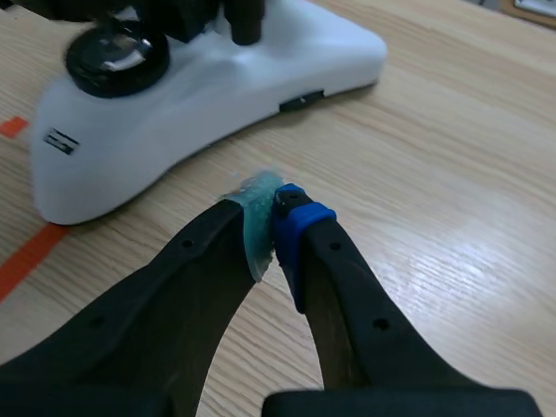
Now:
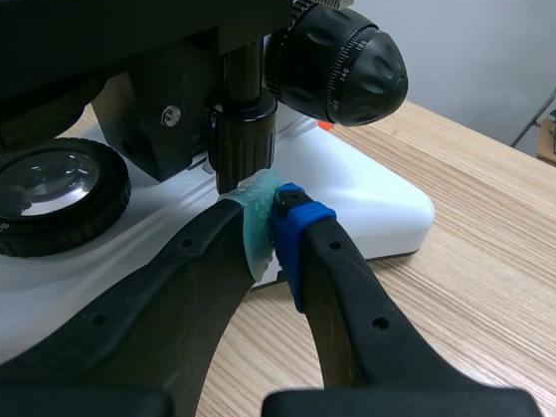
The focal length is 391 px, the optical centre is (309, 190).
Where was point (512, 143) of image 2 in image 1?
[480, 1]
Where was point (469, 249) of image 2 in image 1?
[417, 78]
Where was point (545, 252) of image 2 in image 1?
[474, 74]
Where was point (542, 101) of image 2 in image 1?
out of view
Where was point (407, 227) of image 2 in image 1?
[366, 62]
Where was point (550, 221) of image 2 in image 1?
[481, 52]
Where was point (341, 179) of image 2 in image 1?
[314, 31]
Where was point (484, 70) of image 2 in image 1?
out of view
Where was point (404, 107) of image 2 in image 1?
out of view
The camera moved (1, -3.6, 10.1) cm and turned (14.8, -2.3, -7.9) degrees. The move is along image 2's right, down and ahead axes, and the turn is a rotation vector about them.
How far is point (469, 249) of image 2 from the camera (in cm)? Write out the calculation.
In image 1: (417, 78)
Lens distortion: small
Without the rotation = (417, 78) rotated by (-14.8, 2.3, 7.9) degrees = (437, 197)
Disparity in y = 197 - 249 = -52 px
Pixels from centre = 197 - 190 = 7 px
Depth = (focal length * move down - pixels from centre * move ahead) / disparity = (391 * (-3.6) - 7 * 10.1) / (-52) = (-1407.6 - 70.7) / (-52) = -1478.3 / (-52) = 28.4 cm
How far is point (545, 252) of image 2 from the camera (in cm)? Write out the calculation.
In image 1: (474, 74)
Lens distortion: small
Without the rotation = (474, 74) rotated by (-14.8, 2.3, 7.9) degrees = (494, 201)
Disparity in x = 494 - 545 = -51 px
Pixels from centre = 494 - 309 = 185 px
Depth = (focal length * move right - pixels from centre * move ahead) / disparity = (391 * 1 - 185 * 10.1) / (-51) = (391 - 1868.5) / (-51) = -1477.5 / (-51) = 29.0 cm
